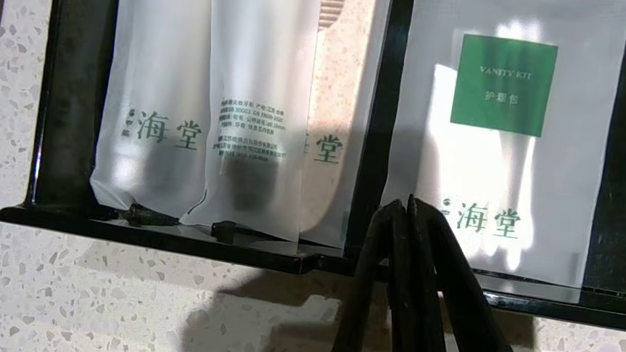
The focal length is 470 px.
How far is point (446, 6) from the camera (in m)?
0.153
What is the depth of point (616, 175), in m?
0.160
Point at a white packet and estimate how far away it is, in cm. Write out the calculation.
Pixel: (516, 33)
Endpoints: (400, 94), (607, 131)
Span in the image = √((607 - 400)² + (131 - 94)²) = 210 px
Actual span ≈ 7.1 cm
Distance = focal length × actual span / span in the image = 470 × 7.1 / 210 = 15.9 cm
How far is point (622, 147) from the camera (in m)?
0.159
